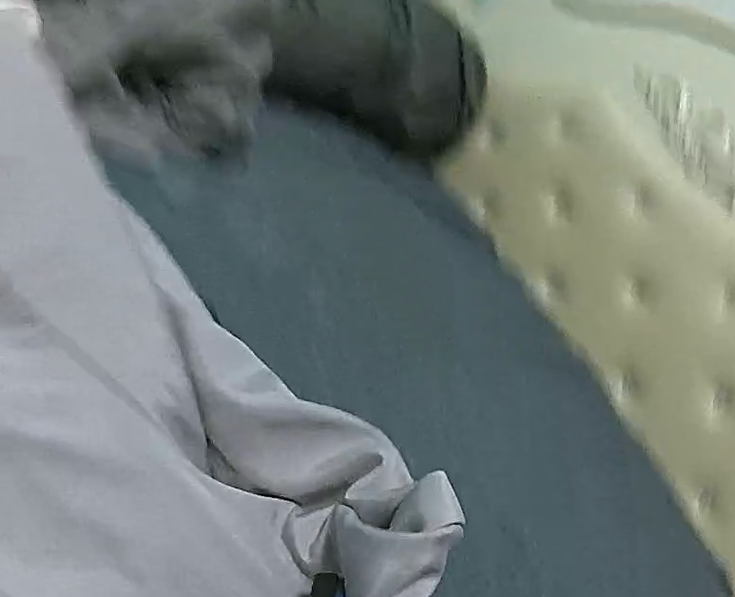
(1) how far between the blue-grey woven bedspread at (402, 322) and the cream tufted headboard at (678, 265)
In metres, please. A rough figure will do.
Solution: Around 0.45 m
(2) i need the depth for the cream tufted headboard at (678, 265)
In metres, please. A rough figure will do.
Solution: Around 0.75 m
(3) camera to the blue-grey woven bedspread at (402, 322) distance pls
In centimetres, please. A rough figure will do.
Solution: Around 59 cm
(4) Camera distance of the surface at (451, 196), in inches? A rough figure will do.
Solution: Around 40 in
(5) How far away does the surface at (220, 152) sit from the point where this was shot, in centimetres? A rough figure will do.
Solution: Around 65 cm
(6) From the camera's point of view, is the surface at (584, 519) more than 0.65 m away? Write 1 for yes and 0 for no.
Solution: 0
